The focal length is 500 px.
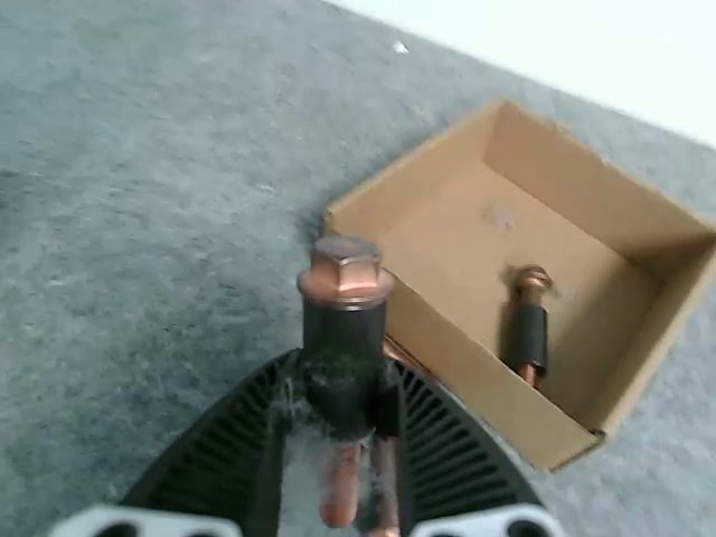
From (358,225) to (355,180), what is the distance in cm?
7.3

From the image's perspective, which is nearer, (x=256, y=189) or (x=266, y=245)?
(x=266, y=245)

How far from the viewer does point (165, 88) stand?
0.350 m

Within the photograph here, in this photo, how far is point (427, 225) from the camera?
0.304 metres

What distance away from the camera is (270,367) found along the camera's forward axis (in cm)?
11.4

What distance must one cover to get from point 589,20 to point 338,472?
39.3 cm

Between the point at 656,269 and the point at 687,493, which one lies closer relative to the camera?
the point at 687,493

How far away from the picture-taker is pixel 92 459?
20.4 centimetres

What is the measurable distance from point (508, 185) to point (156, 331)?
0.232 metres

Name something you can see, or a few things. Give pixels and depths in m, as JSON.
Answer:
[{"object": "cardboard box", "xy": [448, 229], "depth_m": 0.304}, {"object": "black sleeve", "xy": [341, 352], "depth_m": 0.106}, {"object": "copper bolt", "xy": [345, 270], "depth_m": 0.102}]

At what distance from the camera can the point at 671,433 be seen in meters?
0.248

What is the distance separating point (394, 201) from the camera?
279mm

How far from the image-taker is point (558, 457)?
0.209 meters

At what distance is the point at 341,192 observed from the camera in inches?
12.36

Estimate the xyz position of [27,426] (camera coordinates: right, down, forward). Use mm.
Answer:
(-141, 65, 207)

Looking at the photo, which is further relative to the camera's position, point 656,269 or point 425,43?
point 425,43

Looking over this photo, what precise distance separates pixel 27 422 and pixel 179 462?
168 millimetres

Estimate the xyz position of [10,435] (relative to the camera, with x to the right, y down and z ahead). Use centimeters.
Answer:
(-14.6, 6.8, 20.4)
